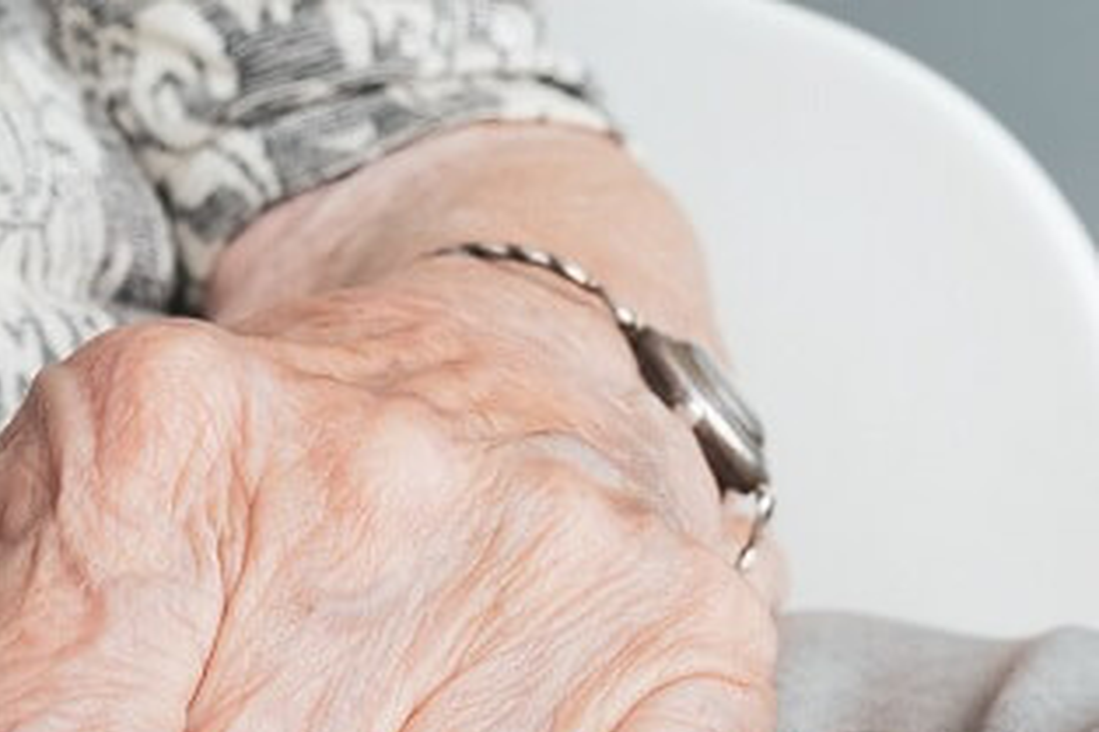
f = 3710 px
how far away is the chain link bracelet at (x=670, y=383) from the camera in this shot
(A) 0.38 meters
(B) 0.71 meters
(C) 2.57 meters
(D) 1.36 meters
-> A
